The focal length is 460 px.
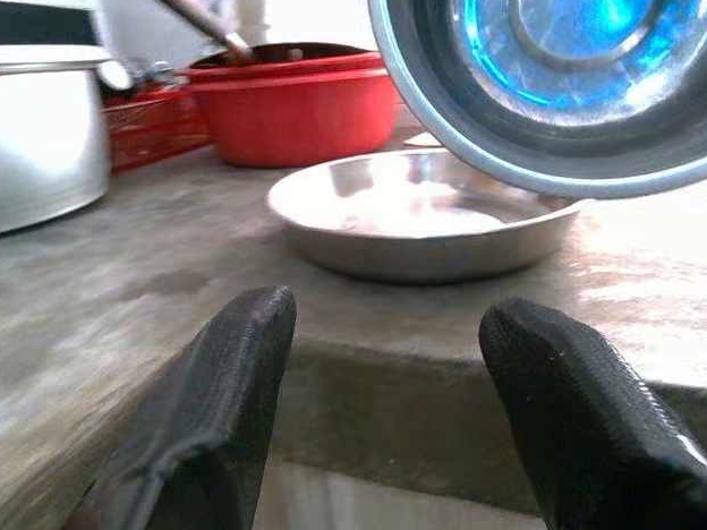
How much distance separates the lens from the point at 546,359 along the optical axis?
0.238 feet

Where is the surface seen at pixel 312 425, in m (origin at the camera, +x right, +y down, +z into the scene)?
(-0.019, 0.073, 0.209)

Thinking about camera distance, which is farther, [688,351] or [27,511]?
[688,351]

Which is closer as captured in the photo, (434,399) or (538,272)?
(434,399)

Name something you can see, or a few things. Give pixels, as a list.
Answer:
- plate [422,228]

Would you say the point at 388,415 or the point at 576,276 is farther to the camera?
the point at 576,276

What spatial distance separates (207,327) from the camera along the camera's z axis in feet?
0.250

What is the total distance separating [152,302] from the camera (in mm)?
226

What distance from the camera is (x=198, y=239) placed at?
30.9 cm

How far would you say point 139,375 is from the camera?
172 mm

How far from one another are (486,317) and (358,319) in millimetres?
101

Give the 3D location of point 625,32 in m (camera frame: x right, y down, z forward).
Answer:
(0.105, -0.090, 0.176)

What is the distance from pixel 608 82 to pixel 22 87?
35.9 cm

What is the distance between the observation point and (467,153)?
163 millimetres

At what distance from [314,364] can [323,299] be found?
0.036 meters

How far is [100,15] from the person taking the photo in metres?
0.799

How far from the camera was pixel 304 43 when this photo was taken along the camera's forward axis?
43.2 cm

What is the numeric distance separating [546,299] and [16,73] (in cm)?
35.9
